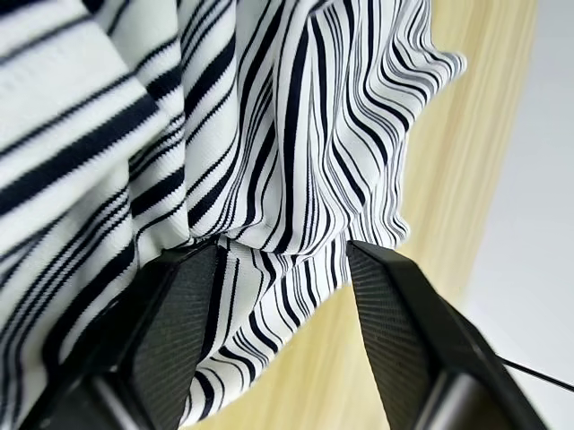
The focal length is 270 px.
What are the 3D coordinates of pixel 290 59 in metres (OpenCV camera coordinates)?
(0.001, -0.050, 0.080)

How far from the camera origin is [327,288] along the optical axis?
0.15 m

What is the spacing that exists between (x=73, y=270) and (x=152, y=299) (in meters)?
0.02

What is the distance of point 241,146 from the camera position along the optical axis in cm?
9.2

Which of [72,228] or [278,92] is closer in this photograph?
[72,228]

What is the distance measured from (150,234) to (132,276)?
0.040ft

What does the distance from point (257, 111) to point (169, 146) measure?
0.115 ft

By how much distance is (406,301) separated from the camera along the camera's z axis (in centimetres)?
6.1

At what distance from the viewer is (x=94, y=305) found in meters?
0.07

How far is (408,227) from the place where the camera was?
0.781ft

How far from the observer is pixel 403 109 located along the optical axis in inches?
6.48

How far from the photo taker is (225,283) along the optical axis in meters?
0.10

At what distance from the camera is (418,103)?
0.17 m

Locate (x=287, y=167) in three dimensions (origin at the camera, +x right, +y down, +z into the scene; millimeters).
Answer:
(1, -22, 95)

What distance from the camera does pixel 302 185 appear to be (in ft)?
0.33

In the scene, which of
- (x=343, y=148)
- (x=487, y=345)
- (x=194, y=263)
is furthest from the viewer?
(x=343, y=148)

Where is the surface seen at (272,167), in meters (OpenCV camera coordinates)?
(-0.005, -0.022, 0.095)

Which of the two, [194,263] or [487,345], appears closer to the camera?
[487,345]

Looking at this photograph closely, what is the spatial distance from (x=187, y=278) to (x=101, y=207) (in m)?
0.03

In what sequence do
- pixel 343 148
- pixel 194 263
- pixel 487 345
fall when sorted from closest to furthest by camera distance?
1. pixel 487 345
2. pixel 194 263
3. pixel 343 148

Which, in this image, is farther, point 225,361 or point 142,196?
point 225,361

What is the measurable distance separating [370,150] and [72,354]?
14.3 cm
